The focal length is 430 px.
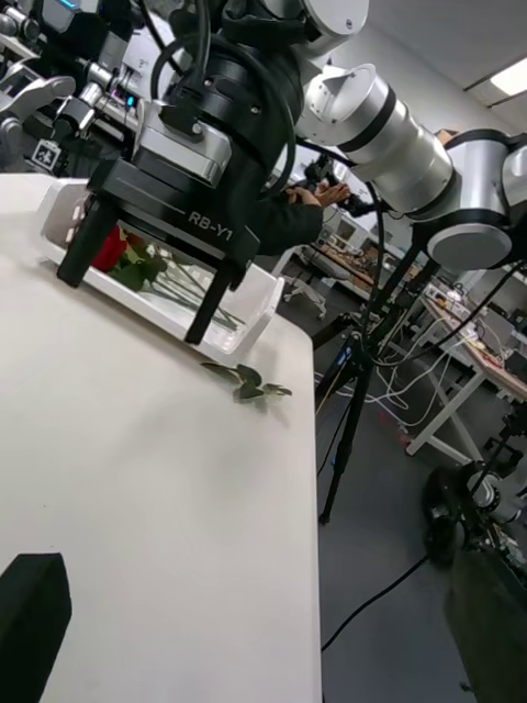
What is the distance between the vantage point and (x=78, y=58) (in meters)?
1.828

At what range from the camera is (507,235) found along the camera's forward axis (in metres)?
0.483

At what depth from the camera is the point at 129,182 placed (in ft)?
0.869

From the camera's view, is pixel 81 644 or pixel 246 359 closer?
pixel 81 644

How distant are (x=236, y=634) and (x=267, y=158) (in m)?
0.358

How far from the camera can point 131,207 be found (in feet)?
0.880

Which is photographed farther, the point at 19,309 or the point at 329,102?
the point at 19,309

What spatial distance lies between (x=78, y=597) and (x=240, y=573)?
0.144 m

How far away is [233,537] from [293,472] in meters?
0.160

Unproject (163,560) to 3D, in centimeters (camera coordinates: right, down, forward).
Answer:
(-8.2, 17.4, 35.7)

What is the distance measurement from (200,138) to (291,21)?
5.25 inches

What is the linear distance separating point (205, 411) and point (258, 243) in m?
0.319

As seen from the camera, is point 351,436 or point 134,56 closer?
point 351,436

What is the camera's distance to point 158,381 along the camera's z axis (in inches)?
22.02

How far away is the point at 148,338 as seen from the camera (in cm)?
63.3

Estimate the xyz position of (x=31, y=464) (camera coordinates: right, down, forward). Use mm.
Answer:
(-195, 95, 362)

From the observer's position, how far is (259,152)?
0.279 m

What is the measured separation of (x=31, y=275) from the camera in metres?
0.596

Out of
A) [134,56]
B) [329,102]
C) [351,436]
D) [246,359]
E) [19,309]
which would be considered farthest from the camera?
[134,56]

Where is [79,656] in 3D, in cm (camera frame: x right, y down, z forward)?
(-11.6, 19.4, 27.1)

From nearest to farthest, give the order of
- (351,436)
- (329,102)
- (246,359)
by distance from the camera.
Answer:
(329,102), (246,359), (351,436)

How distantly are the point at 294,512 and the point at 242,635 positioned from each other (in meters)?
0.171

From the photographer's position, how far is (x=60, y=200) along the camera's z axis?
0.622 meters
